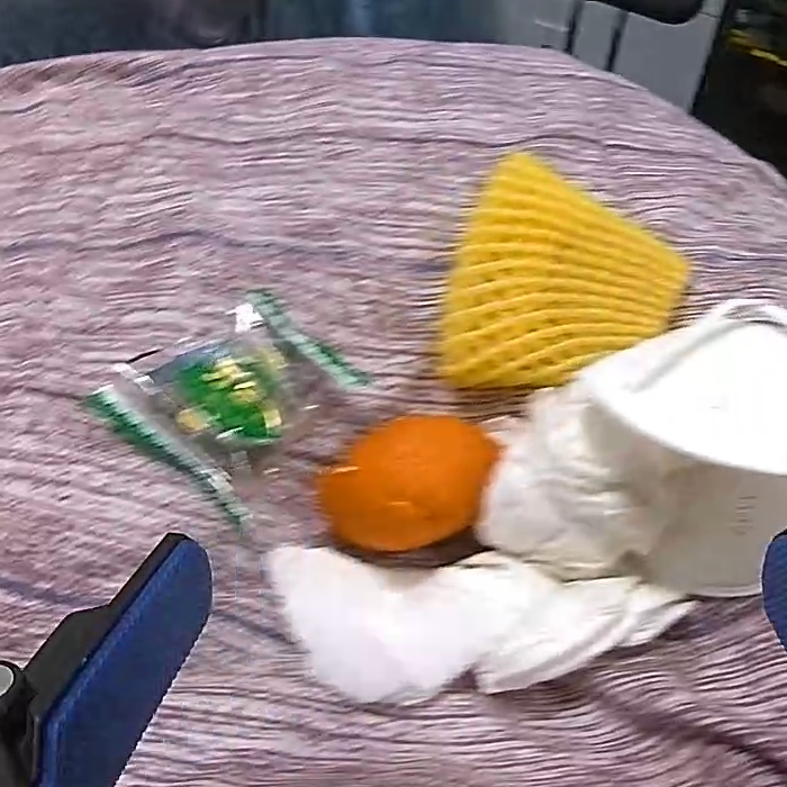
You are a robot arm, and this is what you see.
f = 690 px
Which way should the camera pan to bring the white face mask to the centre of the view, right or left?
(A) left
(B) right
(B) right
To drag the white face mask away from the orange peel, should I pull it rightward in the picture?
(A) no
(B) yes
(B) yes
